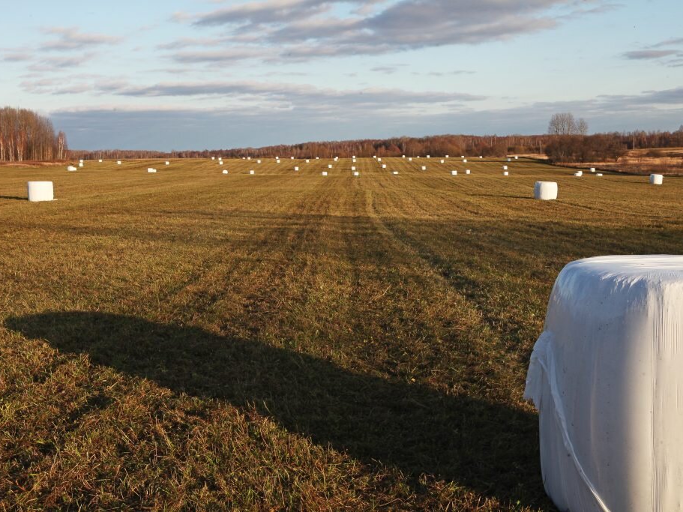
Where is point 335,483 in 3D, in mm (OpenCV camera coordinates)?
(-39, 1470, 3998)

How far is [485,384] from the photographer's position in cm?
581

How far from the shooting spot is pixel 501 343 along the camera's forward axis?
709 centimetres

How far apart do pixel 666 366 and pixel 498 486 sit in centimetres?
147

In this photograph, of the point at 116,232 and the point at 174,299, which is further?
the point at 116,232

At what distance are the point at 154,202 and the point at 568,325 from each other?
27.9 meters

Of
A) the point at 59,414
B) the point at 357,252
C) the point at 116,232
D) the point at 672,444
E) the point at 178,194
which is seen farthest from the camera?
the point at 178,194

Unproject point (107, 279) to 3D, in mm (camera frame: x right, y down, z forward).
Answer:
(-4036, 401, 10683)

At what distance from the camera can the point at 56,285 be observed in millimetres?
10166

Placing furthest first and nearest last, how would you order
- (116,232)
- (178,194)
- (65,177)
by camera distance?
(65,177) → (178,194) → (116,232)

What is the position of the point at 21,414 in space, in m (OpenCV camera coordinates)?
(-2.62, 1.30, 5.07)

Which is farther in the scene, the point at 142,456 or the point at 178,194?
the point at 178,194

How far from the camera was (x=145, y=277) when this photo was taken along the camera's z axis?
10.9 meters

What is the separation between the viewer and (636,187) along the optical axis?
40.7 meters

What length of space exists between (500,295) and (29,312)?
6.69m

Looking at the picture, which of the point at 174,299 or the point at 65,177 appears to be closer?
the point at 174,299

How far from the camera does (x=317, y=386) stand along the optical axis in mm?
5726

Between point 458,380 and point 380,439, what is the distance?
5.21 ft

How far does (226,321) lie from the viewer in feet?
26.5

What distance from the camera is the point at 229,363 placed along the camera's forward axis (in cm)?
640

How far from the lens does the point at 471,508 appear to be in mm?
3766

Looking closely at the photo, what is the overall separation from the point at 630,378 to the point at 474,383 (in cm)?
278

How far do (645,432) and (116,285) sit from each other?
28.8 ft
